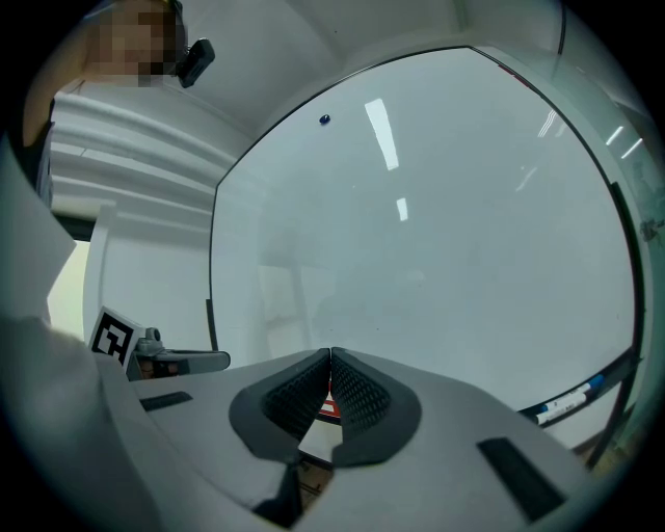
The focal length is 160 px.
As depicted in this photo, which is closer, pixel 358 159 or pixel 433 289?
pixel 433 289

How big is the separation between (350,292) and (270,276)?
20.3 cm

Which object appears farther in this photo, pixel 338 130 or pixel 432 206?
pixel 338 130

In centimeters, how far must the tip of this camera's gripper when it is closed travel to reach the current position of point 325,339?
17.7

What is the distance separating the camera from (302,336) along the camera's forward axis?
11.62 inches

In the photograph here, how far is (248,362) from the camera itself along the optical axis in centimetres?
38.8

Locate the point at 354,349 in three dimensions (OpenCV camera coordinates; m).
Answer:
(0.038, 0.130, 0.240)

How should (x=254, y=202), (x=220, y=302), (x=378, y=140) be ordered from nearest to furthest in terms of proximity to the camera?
(x=378, y=140), (x=254, y=202), (x=220, y=302)

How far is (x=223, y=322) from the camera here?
47.8 cm

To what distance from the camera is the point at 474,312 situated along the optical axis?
16.1 cm

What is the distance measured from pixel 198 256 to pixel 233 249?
88.2 centimetres

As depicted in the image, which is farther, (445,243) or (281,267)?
(281,267)

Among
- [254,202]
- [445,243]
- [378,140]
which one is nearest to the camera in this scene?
[445,243]

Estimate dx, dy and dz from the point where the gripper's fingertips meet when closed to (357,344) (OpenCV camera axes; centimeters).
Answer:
(4.9, 6.7, 13.2)

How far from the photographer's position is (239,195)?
0.492 metres

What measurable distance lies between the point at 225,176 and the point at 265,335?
76.3 cm

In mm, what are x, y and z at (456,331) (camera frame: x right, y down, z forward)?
(167, 82, 170)

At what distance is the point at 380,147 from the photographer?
244 mm

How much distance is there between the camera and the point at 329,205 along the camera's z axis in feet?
0.945

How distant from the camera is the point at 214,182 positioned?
91.5cm

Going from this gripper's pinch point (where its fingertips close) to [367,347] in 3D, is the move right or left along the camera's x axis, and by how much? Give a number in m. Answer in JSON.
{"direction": "right", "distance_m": 0.063}

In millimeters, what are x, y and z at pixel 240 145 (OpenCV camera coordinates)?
(-1033, -1411, 1366)

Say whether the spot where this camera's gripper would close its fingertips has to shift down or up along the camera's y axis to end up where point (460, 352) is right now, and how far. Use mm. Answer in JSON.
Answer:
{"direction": "down", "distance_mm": 59}

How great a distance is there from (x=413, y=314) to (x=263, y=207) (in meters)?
0.433

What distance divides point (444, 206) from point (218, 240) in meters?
0.710

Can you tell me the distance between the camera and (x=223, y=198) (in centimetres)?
57.6

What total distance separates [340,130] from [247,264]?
1.371 ft
